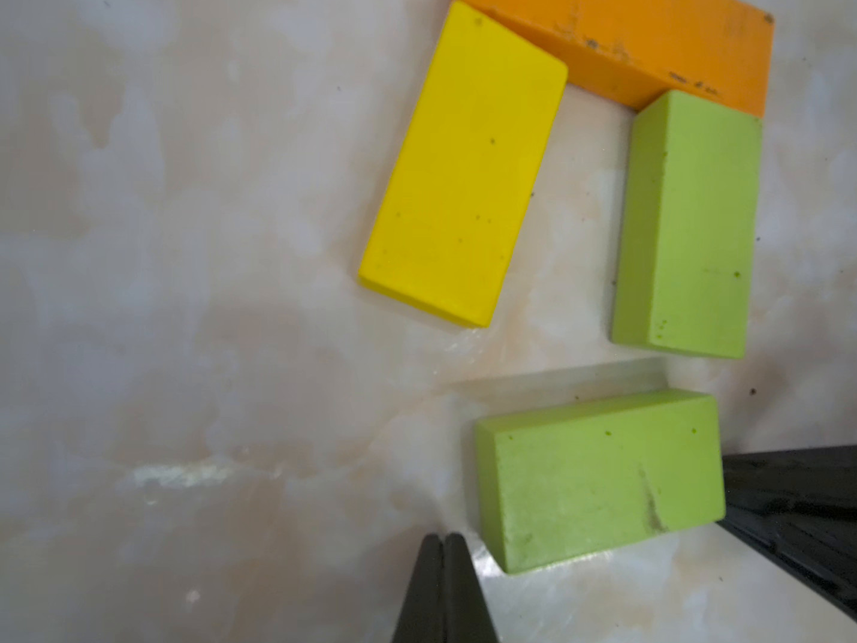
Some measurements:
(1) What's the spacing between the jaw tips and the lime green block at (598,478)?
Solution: 4.0 cm.
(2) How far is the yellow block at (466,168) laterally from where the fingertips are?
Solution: Something like 0.4 cm right.
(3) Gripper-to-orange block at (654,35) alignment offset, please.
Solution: Jog 5.1 cm right and 10.4 cm up.
